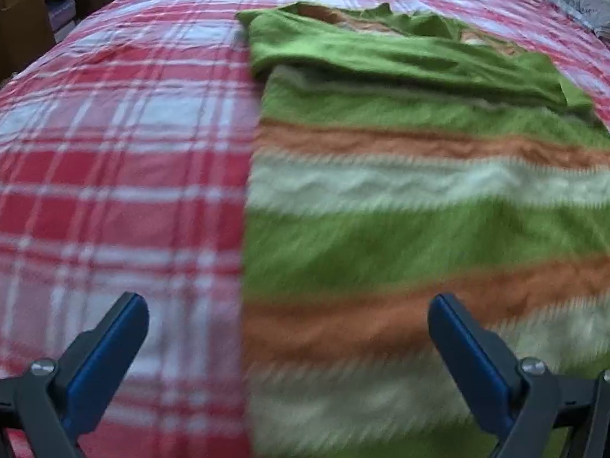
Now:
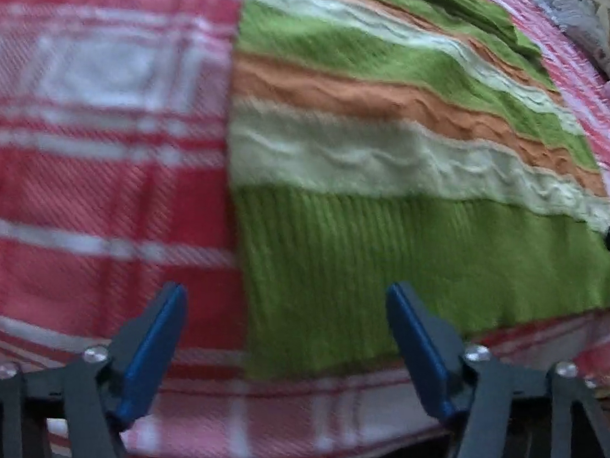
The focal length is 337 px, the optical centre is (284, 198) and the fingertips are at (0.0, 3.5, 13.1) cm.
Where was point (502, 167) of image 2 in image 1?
[558, 332]
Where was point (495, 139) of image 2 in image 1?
[552, 301]
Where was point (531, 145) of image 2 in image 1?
[595, 268]
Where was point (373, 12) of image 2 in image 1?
[402, 165]
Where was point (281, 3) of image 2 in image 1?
[289, 200]
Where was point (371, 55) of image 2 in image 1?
[401, 247]
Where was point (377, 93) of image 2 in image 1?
[408, 312]
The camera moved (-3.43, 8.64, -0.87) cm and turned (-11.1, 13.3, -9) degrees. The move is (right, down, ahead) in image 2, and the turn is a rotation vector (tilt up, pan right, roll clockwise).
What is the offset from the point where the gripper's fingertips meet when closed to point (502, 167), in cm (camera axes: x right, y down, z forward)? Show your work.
Match in image 1: (558, 332)
Lens distortion: too large to triangulate
Depth ≈ 18.3 cm
Right of the camera ≈ 14.0 cm
Down from the camera ≈ -2.0 cm
Offset = (right, down, depth) - fingertips = (14.0, -2.0, 18.3) - (0.0, 3.5, 13.1) = (14.0, -5.5, 5.2) cm
Between the fingers? no
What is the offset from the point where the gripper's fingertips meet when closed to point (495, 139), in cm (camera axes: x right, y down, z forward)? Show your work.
Match in image 1: (552, 301)
Lens distortion: too large to triangulate
Depth ≈ 19.0 cm
Right of the camera ≈ 14.1 cm
Down from the camera ≈ -3.9 cm
Offset = (right, down, depth) - fingertips = (14.1, -3.9, 19.0) - (0.0, 3.5, 13.1) = (14.1, -7.4, 5.9) cm
Between the fingers? no
